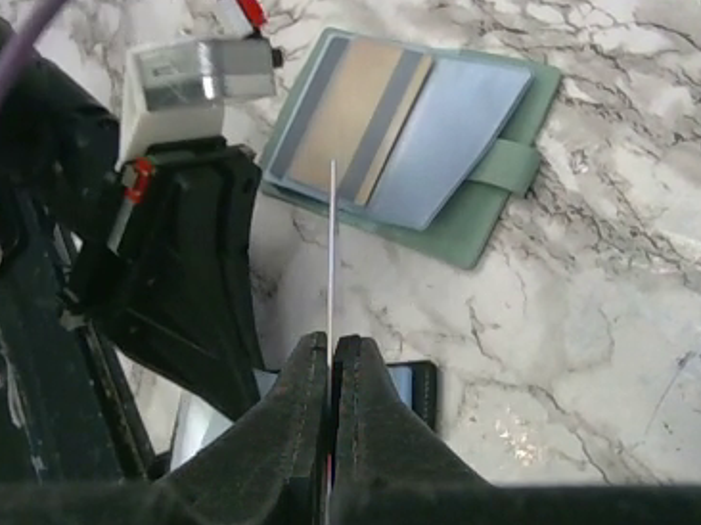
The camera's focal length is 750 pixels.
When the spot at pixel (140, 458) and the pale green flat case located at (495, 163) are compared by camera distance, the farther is the spot at pixel (140, 458).
